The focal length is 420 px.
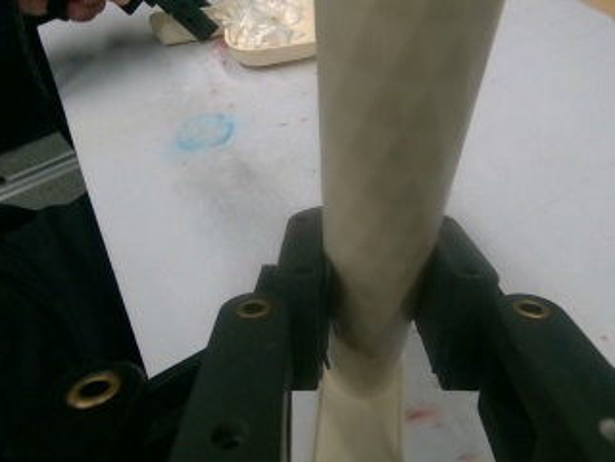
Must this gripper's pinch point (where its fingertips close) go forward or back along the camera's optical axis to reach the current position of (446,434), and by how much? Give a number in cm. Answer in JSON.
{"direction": "forward", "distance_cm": 9.9}

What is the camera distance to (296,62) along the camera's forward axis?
405 millimetres

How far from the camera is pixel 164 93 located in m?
0.404

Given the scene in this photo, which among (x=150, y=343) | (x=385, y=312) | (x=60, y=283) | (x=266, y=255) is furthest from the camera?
(x=60, y=283)

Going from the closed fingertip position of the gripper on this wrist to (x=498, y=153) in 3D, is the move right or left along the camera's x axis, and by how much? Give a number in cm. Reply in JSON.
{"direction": "right", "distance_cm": 12.9}

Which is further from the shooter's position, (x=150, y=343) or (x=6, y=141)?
(x=6, y=141)

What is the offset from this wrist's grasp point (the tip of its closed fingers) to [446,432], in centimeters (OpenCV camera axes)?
(5.6, 9.7, 9.9)

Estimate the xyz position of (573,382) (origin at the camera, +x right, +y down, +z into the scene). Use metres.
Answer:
(0.035, 0.020, 0.053)

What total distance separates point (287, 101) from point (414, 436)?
0.284 m

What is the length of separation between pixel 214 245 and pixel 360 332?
214 mm

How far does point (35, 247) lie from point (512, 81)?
17.93 inches

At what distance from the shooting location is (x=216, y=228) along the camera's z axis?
305mm

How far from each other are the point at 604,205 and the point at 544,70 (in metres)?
0.150

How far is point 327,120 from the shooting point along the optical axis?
6.7 centimetres

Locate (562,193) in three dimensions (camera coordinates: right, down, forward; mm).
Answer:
(179, -26, 281)

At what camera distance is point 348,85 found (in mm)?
59

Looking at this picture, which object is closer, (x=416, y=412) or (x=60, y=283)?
(x=416, y=412)

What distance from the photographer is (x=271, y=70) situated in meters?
0.402

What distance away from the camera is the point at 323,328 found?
0.083m

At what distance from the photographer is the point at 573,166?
29.2 cm

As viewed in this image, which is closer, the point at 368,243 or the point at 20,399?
the point at 368,243

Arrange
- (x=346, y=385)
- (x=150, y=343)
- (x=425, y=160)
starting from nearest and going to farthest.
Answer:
(x=425, y=160), (x=346, y=385), (x=150, y=343)

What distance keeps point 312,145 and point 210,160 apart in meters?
0.083

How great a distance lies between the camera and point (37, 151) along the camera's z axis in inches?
55.91

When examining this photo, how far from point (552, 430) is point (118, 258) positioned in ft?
0.985

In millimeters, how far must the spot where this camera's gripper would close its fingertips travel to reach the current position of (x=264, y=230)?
193

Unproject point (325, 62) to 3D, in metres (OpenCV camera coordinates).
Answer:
(0.003, -0.024, 0.060)
